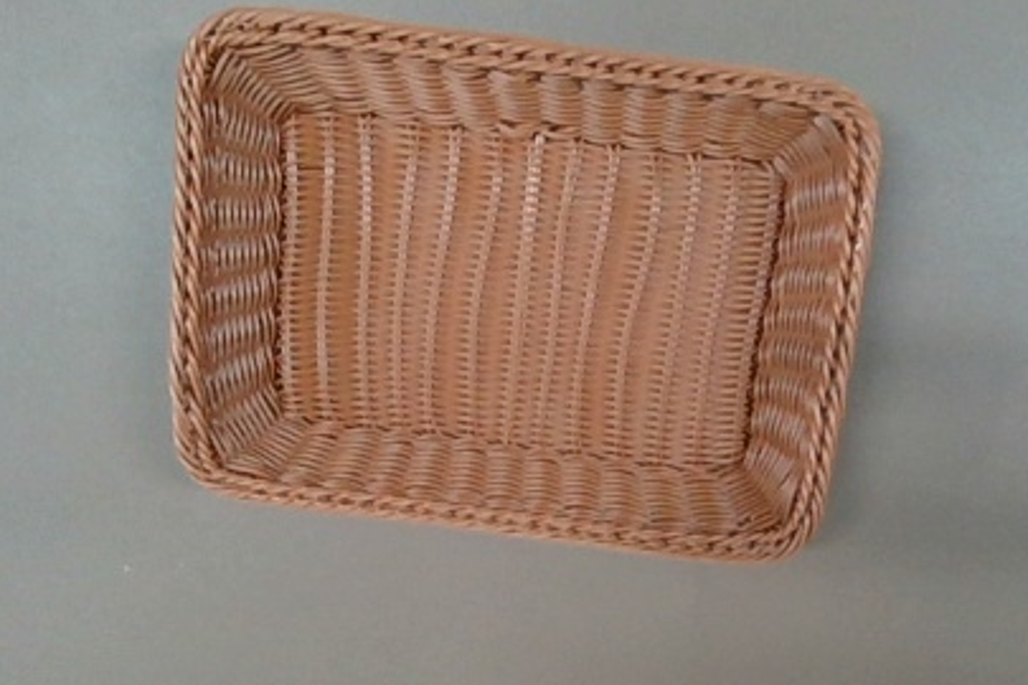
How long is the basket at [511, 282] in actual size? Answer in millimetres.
342
